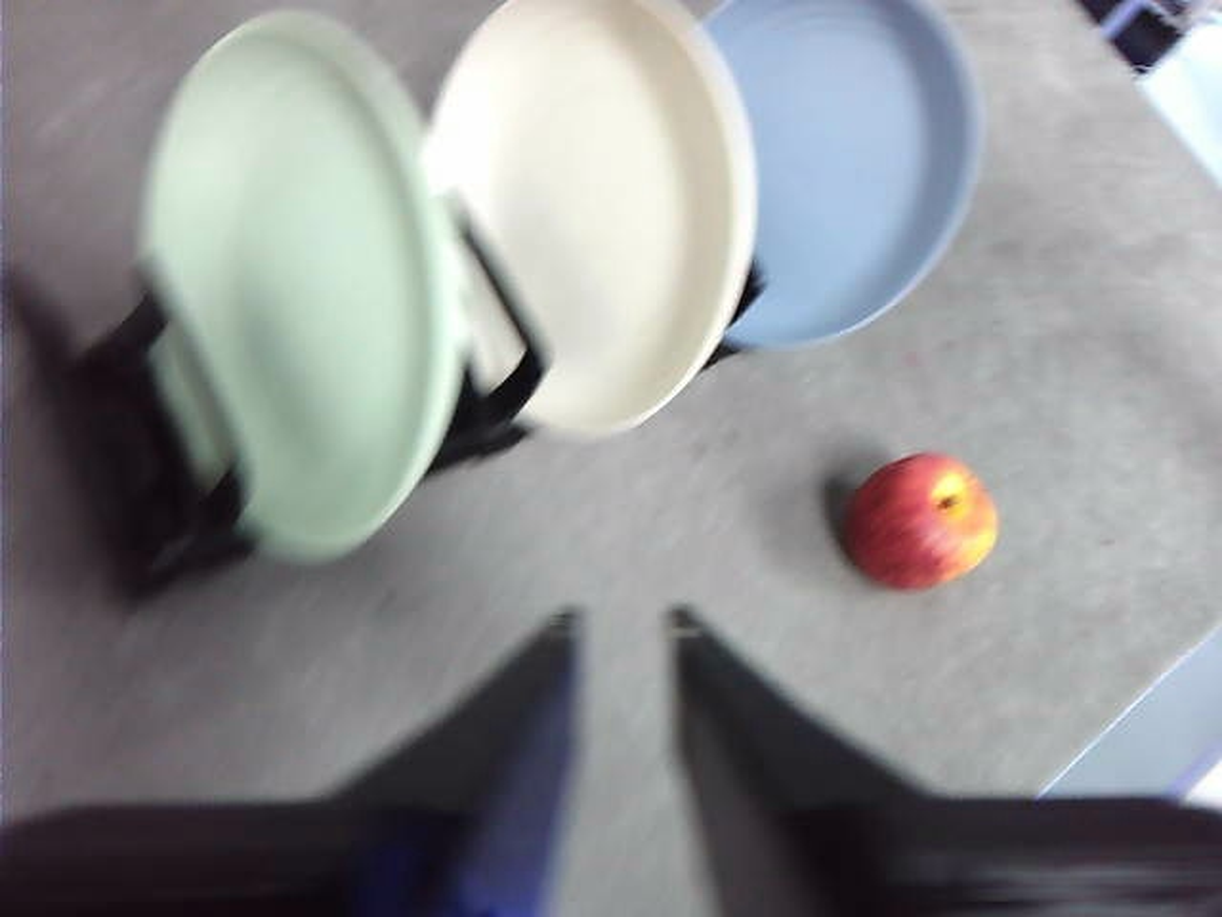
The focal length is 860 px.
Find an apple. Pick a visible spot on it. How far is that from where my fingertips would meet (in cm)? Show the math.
Where the fingertips would meet: at (624, 634), depth: about 13.3 cm
Apple: at (923, 520), depth: about 45.8 cm
Ahead = object depth - fingertip depth = 45.8 - 13.3 = 32.5 cm
Right of the fingertips: about 15.7 cm
Down from the fingertips: about 0.5 cm
Straight-line distance = sqrt(ahead^2 + right^2 + down^2) = sqrt(32.5^2 + 15.7^2 + 0.5^2) = 36.1 cm
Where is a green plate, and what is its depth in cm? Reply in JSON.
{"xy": [306, 287], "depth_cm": 34.8}
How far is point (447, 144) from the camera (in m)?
0.448
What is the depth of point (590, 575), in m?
0.443
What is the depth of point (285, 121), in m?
0.342
